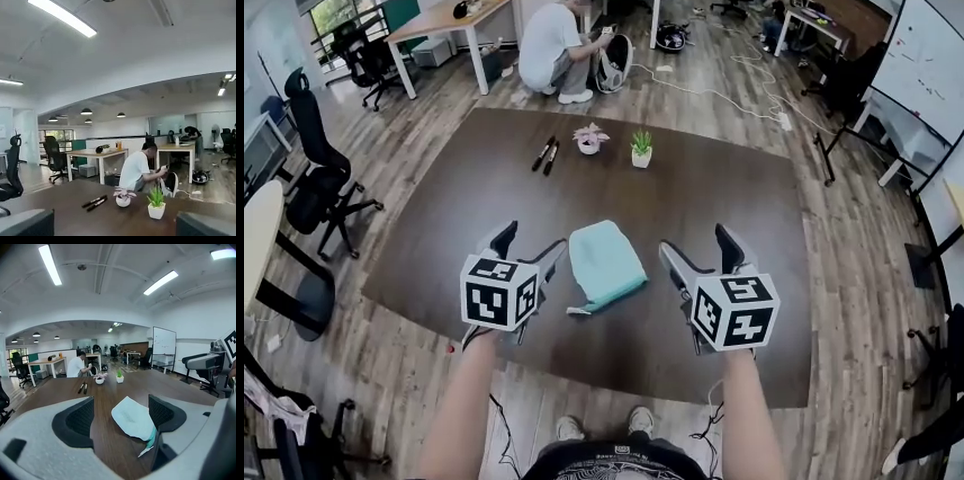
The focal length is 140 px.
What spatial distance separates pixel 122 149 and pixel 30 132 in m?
4.178

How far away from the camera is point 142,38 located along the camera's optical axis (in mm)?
3086

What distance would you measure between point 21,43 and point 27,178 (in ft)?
12.037

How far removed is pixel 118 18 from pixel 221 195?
3.851m

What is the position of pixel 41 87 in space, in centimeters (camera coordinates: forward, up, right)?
(509.7, 125.0, -291.0)

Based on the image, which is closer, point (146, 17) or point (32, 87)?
point (146, 17)

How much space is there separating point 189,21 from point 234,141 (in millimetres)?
3556

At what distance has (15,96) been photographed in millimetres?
4579

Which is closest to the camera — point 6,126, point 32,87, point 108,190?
point 108,190

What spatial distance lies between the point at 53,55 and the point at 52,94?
4.381 ft

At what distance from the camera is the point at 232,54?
2135mm

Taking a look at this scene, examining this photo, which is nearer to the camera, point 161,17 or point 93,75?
point 161,17

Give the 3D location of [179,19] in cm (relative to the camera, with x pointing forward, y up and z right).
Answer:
(263.0, 210.1, 126.1)

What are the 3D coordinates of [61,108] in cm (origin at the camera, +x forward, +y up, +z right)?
(448.1, 35.8, -184.7)

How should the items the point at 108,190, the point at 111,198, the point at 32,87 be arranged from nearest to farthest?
1. the point at 111,198
2. the point at 108,190
3. the point at 32,87

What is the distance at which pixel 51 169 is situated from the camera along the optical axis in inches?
115.67

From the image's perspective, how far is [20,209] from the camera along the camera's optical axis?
1.551 ft

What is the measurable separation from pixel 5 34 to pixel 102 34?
2348 mm

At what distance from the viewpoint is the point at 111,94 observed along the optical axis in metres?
3.558

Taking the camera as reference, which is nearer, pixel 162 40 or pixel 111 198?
pixel 111 198

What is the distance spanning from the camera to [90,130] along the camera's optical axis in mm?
5766

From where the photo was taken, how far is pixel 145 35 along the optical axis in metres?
3.056

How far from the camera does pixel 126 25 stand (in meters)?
3.059
